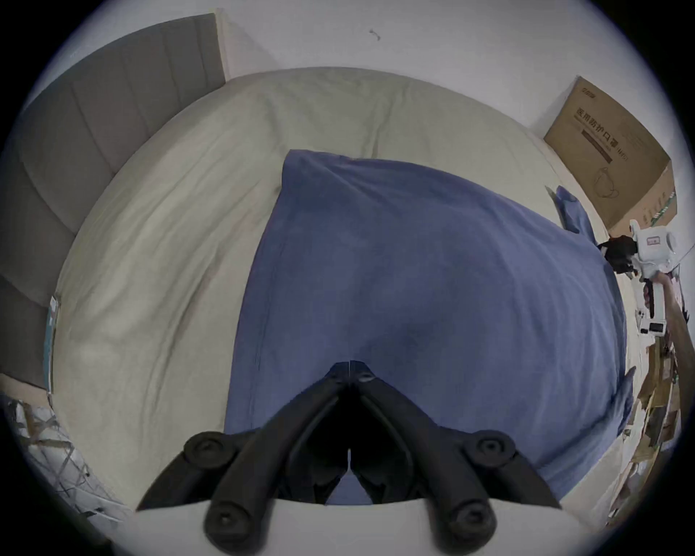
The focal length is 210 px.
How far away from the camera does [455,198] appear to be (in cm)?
19.3

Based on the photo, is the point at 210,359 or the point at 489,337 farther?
the point at 489,337

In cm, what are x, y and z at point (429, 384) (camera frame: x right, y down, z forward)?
(5.5, 7.1, 11.9)

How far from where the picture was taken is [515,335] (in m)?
0.136

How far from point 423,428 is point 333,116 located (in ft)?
1.209

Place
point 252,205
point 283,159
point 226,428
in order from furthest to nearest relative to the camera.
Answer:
1. point 283,159
2. point 252,205
3. point 226,428

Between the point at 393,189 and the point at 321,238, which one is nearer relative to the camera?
the point at 321,238

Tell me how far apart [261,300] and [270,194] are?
0.104 m

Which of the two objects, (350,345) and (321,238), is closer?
(350,345)

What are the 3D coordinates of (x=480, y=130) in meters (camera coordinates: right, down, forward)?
(0.296, -0.330, 0.316)

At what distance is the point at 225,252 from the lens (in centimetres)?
14.7

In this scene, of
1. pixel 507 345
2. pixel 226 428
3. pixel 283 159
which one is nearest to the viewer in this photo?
pixel 226 428

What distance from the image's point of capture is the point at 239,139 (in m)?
0.220

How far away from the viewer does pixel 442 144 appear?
248mm

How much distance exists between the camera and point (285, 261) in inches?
5.81

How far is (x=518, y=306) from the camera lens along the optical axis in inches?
5.82

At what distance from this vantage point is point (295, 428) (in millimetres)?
55

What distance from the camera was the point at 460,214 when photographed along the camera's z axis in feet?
0.607

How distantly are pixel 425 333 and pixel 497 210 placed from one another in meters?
0.187

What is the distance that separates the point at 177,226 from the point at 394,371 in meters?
0.230

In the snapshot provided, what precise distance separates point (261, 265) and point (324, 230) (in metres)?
0.056

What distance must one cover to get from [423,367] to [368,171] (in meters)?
0.189

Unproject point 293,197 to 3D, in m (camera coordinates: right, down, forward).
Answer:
(-0.049, -0.074, 0.173)
